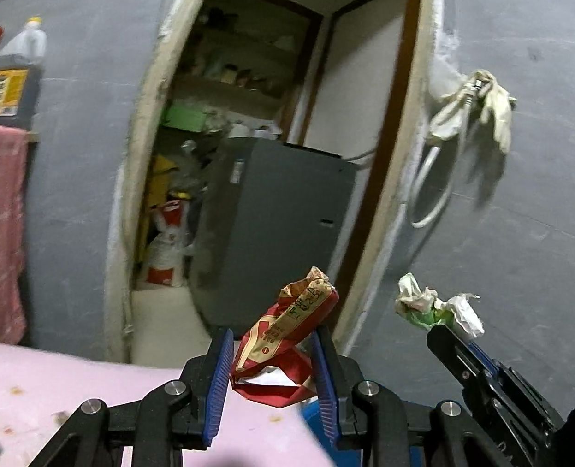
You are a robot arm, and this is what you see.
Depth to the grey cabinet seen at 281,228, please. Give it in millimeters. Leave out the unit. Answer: 1110
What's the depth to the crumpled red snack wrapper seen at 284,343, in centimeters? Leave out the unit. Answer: 10.6
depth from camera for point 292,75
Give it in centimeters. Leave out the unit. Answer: 183.0
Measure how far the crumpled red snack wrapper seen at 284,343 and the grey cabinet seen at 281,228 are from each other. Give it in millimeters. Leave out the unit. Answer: 1006
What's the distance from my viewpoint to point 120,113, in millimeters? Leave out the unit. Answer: 466
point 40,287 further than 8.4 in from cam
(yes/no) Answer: Yes
